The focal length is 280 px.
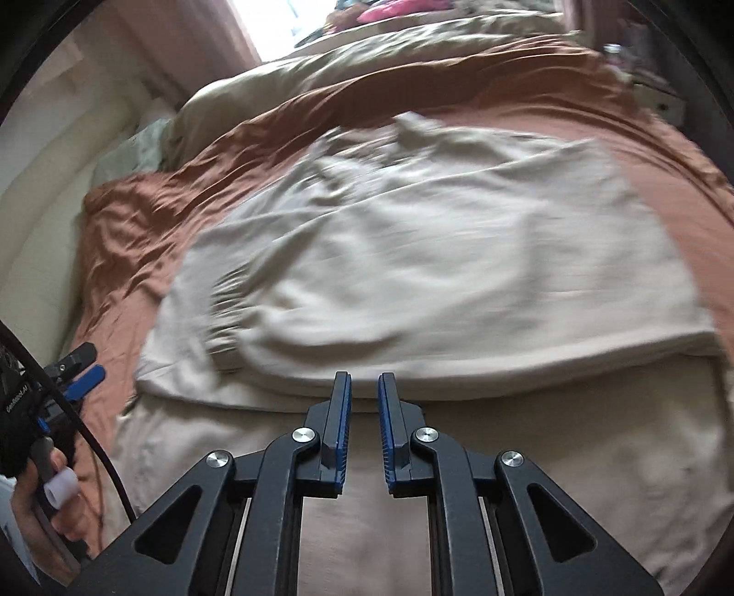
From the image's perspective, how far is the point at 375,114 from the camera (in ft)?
1.595

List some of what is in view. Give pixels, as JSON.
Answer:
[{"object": "cuff", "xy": [225, 321]}]

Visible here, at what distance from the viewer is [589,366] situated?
144 millimetres

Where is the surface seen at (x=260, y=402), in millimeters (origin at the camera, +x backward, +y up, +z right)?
(-252, -87, -93)

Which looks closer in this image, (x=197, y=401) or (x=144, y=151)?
(x=197, y=401)

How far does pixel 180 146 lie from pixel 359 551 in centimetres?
121.9

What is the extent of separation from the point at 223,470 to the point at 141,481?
0.347 meters

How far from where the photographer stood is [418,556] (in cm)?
13.1

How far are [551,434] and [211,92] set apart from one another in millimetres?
1197

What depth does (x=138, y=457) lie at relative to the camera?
26.4 cm

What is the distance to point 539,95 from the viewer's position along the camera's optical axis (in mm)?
353

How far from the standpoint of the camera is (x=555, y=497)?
4.8 centimetres

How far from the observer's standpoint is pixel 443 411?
0.191 metres

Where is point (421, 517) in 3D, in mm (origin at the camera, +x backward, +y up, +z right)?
(-148, -133, 39)

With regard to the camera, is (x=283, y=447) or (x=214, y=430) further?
(x=214, y=430)

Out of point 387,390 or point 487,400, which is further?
point 487,400

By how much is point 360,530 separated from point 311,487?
132mm

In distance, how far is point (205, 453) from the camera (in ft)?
0.788
